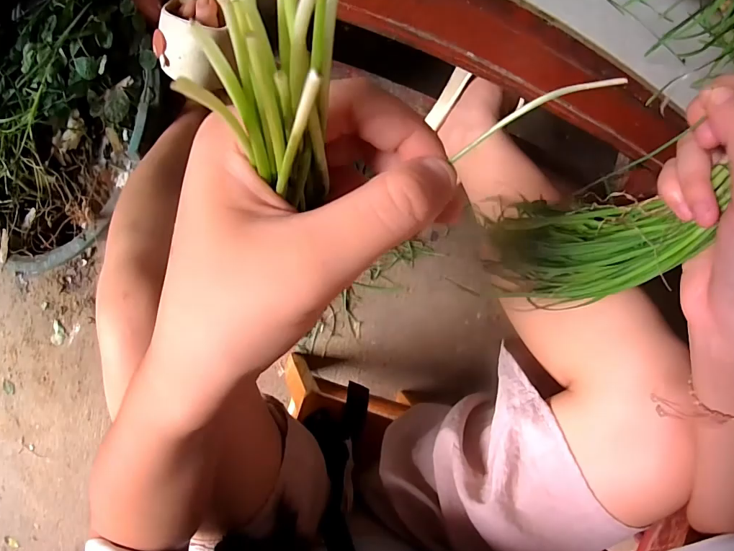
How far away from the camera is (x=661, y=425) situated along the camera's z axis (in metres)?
0.22

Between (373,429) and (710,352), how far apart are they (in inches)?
17.74

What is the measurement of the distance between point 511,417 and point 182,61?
1.554 ft

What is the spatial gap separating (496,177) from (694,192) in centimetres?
29.3

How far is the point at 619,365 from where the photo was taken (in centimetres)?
25.8

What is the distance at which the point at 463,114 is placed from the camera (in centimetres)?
47.2

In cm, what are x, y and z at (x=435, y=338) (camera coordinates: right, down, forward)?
(12.8, 11.9, 83.0)

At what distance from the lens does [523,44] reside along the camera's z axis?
11.91 inches

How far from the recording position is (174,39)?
405mm

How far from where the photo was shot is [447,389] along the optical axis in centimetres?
85.5

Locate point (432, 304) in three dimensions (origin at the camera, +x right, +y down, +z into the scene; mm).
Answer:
(124, 55, 829)

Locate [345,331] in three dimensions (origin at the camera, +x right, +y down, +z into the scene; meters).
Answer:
(-0.041, 0.100, 0.806)

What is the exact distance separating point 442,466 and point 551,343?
5.42 inches

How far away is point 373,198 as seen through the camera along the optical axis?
0.11m

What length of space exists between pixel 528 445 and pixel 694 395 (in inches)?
5.55

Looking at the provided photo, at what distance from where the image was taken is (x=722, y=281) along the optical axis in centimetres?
12.3

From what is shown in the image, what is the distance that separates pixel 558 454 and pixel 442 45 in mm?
343

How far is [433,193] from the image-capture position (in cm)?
11.0
